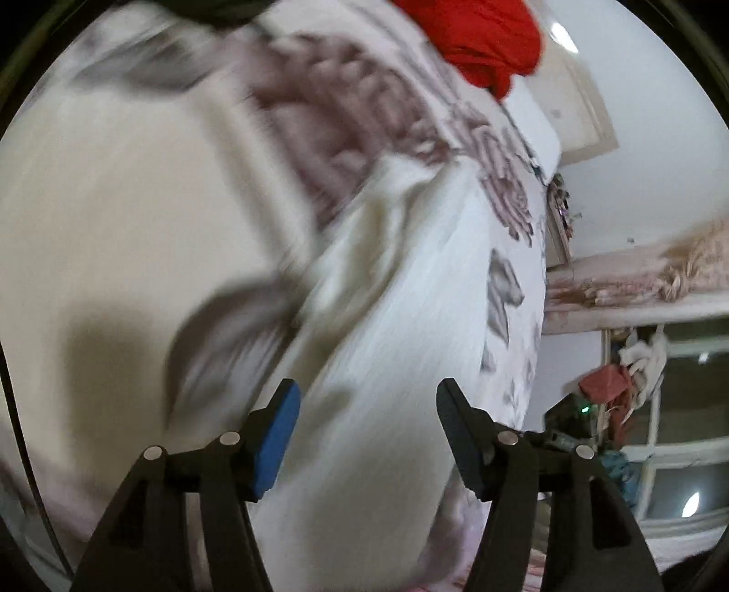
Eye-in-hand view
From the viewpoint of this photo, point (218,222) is 16.2 cm away.
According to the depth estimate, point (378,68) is 31.8 cm from the camera.
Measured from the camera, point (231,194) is 16.9 cm away.
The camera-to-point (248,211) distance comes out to 17.8 cm.
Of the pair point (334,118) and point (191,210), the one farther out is point (334,118).
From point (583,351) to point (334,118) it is 141.8 cm.
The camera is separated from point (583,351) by 103.1 cm.
